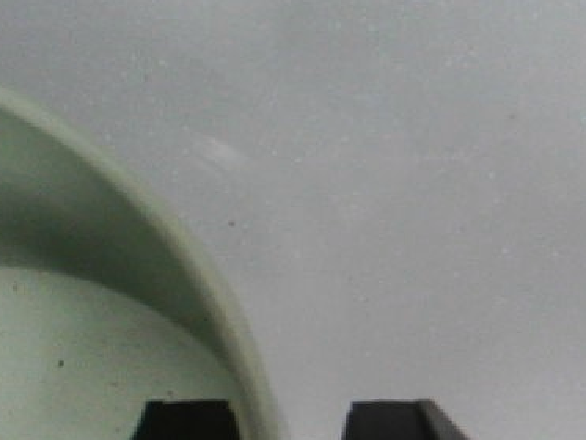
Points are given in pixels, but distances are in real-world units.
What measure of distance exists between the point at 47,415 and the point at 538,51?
125 mm

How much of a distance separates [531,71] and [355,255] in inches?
1.95

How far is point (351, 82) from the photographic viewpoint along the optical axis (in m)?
0.159

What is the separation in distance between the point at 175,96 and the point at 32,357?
2.49 inches

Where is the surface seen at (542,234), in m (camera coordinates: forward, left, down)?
(0.155, -0.049, 0.003)

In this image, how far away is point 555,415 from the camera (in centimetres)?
15.6

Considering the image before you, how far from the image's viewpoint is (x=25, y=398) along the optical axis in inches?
6.44

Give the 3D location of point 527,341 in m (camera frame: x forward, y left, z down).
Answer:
(0.156, -0.047, 0.024)

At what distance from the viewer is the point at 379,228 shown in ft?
0.522

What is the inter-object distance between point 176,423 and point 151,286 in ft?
0.194

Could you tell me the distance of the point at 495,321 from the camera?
0.157 meters

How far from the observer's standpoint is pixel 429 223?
0.158 metres

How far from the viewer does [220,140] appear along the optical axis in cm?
16.3

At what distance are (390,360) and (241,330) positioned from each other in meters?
0.032

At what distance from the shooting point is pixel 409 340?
6.27 inches

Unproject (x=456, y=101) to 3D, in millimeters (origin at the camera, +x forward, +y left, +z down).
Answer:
(156, -32, -24)

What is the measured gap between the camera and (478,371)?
15.7 centimetres
